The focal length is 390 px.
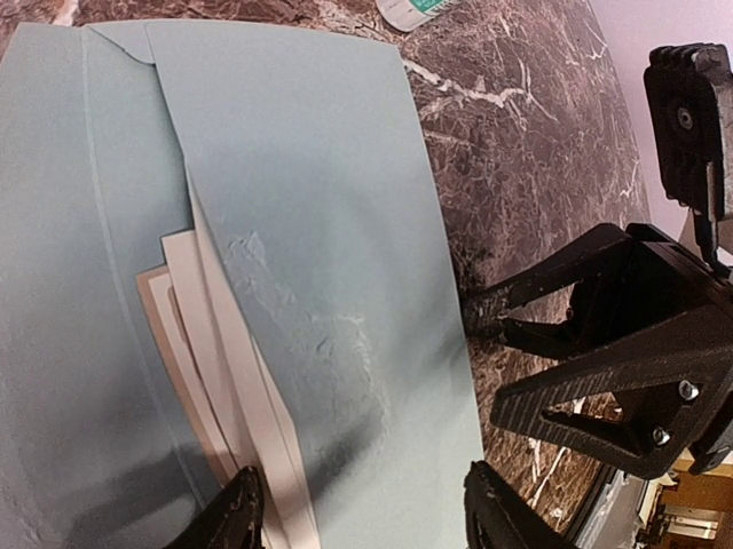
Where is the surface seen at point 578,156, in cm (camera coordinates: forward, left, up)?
(26.0, -17.0, 9.2)

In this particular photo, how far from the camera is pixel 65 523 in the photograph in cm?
6.3

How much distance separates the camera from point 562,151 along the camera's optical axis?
236mm

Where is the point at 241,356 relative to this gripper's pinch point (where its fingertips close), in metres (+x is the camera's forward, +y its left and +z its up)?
(0.002, 0.031, 0.034)

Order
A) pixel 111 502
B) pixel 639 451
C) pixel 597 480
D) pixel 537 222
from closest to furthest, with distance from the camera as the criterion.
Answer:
1. pixel 111 502
2. pixel 639 451
3. pixel 537 222
4. pixel 597 480

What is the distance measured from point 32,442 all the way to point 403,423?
110 mm

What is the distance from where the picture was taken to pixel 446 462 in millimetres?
140

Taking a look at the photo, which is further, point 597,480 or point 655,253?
point 597,480

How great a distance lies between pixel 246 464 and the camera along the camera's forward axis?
0.309 feet

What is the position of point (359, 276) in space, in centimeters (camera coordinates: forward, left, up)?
(11.2, -0.1, 0.0)

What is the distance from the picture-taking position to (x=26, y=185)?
2.48 inches

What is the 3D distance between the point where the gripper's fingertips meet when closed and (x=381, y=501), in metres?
0.035

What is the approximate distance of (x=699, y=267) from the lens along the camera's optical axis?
114 millimetres

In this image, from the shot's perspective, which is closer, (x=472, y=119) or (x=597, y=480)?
(x=472, y=119)

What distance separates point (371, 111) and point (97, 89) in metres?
0.082

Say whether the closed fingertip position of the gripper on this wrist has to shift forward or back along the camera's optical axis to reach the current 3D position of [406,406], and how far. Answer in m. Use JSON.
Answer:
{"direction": "forward", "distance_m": 0.034}

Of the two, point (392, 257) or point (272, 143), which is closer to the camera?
point (272, 143)

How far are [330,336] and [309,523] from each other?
58 mm

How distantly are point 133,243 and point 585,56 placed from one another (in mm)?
440

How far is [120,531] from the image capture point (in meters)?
0.071

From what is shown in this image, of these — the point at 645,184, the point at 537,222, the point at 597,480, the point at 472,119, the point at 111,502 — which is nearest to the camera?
the point at 111,502

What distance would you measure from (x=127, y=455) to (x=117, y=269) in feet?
0.144

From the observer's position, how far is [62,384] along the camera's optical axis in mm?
67

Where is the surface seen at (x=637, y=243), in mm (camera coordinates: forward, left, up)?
(132, -114, 13)

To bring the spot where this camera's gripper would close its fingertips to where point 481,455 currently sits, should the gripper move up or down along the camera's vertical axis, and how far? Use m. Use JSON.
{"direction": "down", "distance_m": 0.026}

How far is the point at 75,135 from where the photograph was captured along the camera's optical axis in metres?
0.069

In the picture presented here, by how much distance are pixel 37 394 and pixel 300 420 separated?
0.068m
